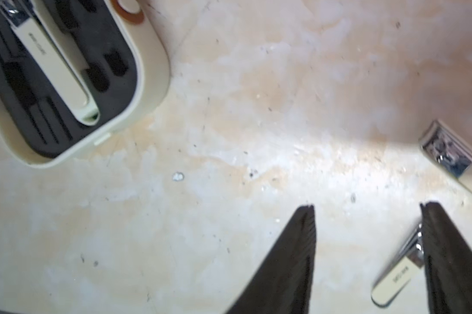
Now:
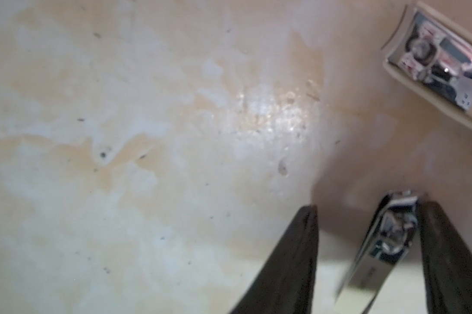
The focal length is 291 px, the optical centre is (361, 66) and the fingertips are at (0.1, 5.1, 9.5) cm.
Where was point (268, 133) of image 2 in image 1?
[349, 176]
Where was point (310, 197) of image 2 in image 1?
[366, 218]
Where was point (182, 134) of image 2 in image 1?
[300, 169]
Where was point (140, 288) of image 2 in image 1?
[246, 266]
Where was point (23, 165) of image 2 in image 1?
[202, 174]
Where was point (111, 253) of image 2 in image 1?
[235, 239]
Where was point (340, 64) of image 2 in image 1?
[395, 143]
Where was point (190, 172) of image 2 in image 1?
[299, 192]
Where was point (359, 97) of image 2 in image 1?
[402, 163]
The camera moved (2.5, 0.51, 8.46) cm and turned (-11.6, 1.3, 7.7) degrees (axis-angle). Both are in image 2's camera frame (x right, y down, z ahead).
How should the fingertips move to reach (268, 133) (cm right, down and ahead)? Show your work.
Same point in image 1: (349, 176)
Lens distortion: small
Without the rotation = (349, 176) rotated by (11.6, -1.3, -7.7) degrees = (353, 114)
Parallax in x = 353 - 268 = 85 px
Pixels from centre = 353 - 361 = -8 px
Depth = (focal length * move right - pixels from centre * move ahead) / parallax = (291 * 2.5 - (-8) * 8.46) / 85 = (727.5 - (-67.68)) / 85 = 795.18 / 85 = 9.4 cm
Right of the camera ≈ -3.0 cm
Down from the camera ≈ 2.0 cm
From the fingertips = (right, down, depth) - fingertips = (-3.0, 2.0, 9.4) - (0.1, 5.1, 9.5) = (-3.1, -3.1, -0.1) cm
Between the fingers? no
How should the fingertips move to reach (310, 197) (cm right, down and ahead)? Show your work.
Same point in image 1: (366, 218)
Lens distortion: small
Without the rotation = (366, 218) rotated by (11.6, -1.3, -7.7) degrees = (374, 148)
Parallax in x = 374 - 310 = 64 px
Pixels from centre = 374 - 361 = 13 px
Depth = (focal length * move right - pixels from centre * move ahead) / parallax = (291 * 2.5 - 13 * 8.46) / 64 = (727.5 - 109.98) / 64 = 617.52 / 64 = 9.6 cm
Right of the camera ≈ -1.7 cm
Down from the camera ≈ 4.1 cm
From the fingertips = (right, down, depth) - fingertips = (-1.7, 4.1, 9.6) - (0.1, 5.1, 9.5) = (-1.8, -1.0, 0.1) cm
Between the fingers? maybe
